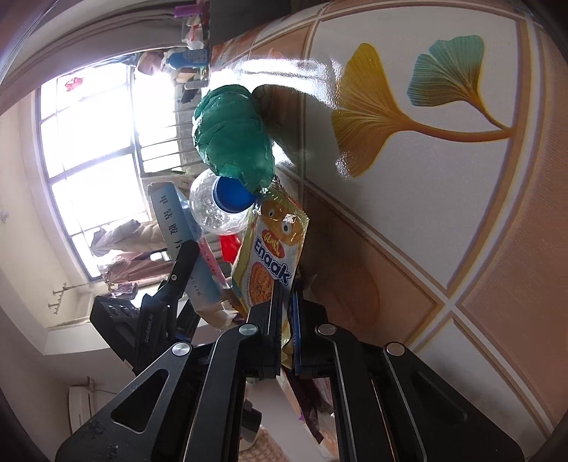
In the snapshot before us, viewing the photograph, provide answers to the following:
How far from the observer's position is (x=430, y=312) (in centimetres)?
7.8

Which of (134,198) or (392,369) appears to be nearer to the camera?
(392,369)

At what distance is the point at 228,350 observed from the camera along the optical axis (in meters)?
0.068

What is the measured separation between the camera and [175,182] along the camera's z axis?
2.034 meters

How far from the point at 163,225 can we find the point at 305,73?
18.3 centimetres

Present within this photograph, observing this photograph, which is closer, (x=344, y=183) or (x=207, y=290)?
(x=344, y=183)

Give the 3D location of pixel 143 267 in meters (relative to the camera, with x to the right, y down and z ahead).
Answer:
(-1.493, 0.337, 1.831)

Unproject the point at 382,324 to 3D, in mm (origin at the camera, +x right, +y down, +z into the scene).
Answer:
(53, 53, 111)

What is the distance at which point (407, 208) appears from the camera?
0.081 meters

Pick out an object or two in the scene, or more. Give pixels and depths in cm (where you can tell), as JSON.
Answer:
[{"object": "green bag", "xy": [234, 135], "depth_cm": 12.8}, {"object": "box", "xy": [174, 220], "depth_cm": 19.4}, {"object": "yellow Enaak snack wrapper", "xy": [273, 248]}, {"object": "bottle cap", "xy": [233, 193]}]

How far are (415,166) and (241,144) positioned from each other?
0.340 feet

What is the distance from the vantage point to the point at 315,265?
16.8 cm

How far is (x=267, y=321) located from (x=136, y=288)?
8.868 feet

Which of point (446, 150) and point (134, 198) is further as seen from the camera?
point (134, 198)

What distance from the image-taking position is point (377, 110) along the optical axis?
0.255ft

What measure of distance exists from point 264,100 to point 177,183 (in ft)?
7.385

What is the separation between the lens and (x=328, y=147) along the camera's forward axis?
0.117 m

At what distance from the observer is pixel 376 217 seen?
0.325 feet
